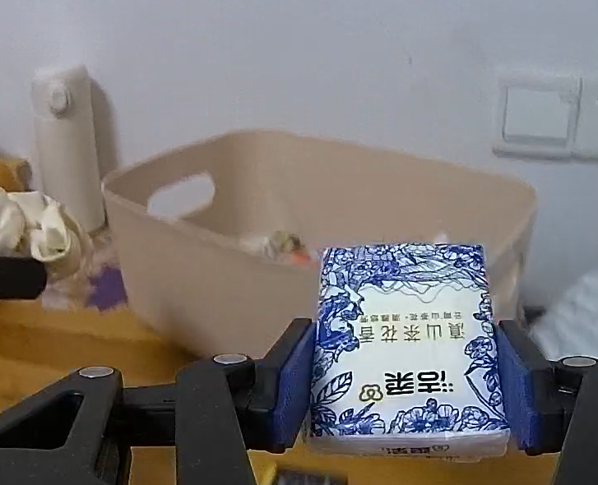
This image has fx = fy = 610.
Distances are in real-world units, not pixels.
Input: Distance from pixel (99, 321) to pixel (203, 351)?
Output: The distance of pixel (203, 351) from pixel (99, 321) is about 119 mm.
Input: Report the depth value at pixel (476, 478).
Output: Pixel (476, 478) appears at a camera distance of 332 mm.
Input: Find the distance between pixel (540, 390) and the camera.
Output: The distance between the lens and pixel (540, 390) is 96 mm.
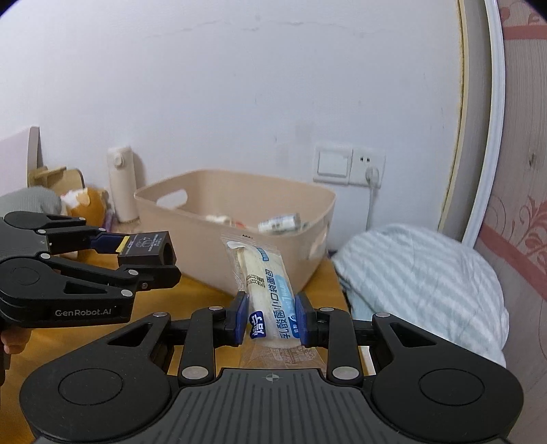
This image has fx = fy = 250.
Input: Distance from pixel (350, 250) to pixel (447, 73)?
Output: The distance of pixel (447, 73) from pixel (350, 250) is about 532 mm.
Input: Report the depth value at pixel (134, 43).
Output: Pixel (134, 43) appears at a camera distance of 394 mm.
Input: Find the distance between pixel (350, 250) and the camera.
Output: The distance between the lens and pixel (350, 250) is 476 mm.
